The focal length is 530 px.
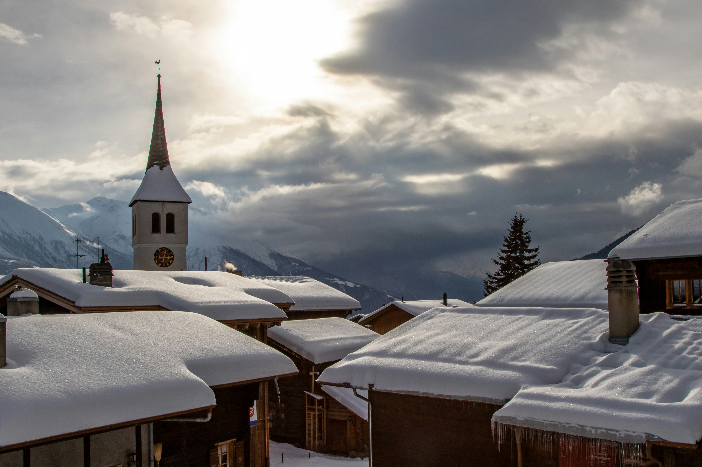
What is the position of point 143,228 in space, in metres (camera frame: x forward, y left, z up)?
(43.25, 16.98, 0.44)

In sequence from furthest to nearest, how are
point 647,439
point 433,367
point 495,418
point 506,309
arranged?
1. point 506,309
2. point 433,367
3. point 495,418
4. point 647,439

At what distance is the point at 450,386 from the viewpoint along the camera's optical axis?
37.9ft

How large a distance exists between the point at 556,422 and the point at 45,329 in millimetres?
10587

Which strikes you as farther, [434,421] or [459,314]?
[459,314]

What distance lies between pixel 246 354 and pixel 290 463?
9136 mm

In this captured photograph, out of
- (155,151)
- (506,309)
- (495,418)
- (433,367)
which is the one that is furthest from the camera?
(155,151)

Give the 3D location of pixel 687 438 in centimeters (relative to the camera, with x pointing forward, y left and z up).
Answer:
(802, -509, -311)

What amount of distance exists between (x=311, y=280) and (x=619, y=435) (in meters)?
33.0

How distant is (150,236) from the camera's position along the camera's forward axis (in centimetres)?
4344

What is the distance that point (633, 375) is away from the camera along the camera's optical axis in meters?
10.1

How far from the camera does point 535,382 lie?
1066cm

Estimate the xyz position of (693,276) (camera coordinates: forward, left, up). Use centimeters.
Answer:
(1956, -1266, -161)

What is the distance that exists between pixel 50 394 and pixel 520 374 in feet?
28.7

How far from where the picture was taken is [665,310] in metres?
20.1

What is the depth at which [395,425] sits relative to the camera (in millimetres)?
13094

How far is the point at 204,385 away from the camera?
1075 cm

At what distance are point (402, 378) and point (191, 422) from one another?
16.8ft

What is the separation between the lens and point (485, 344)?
1298 cm

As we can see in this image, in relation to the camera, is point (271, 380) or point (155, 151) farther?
point (155, 151)

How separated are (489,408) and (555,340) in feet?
8.01

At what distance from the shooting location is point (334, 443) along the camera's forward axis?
72.9 ft

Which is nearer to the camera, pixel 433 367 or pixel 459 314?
pixel 433 367
